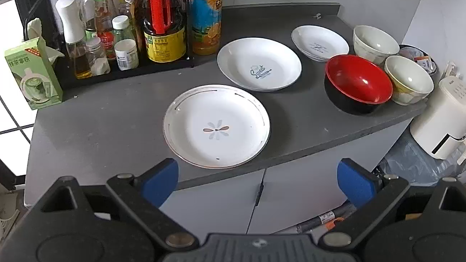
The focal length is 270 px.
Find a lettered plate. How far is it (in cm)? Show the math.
Location: (258, 64)
Endpoints: (217, 64), (301, 64)
Size in the image = 301 - 217 = 84 px
Physical size ≈ 20.7 cm
Distance from the camera = focal length * physical size / size in the image = 270 * 20.7 / 84 = 66.5 cm
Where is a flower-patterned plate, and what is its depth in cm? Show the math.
Location: (214, 126)
Endpoints: (163, 127), (269, 127)
Size in the image = 269 - 163 = 106 px
Physical size ≈ 20.3 cm
Distance from the camera = focal length * physical size / size in the image = 270 * 20.3 / 106 = 51.7 cm
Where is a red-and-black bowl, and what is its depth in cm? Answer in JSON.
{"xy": [356, 85], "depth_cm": 65.1}
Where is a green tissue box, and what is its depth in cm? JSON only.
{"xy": [44, 87], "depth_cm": 46.7}
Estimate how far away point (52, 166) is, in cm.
40.5
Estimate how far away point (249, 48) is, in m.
0.71
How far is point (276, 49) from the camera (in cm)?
71.2
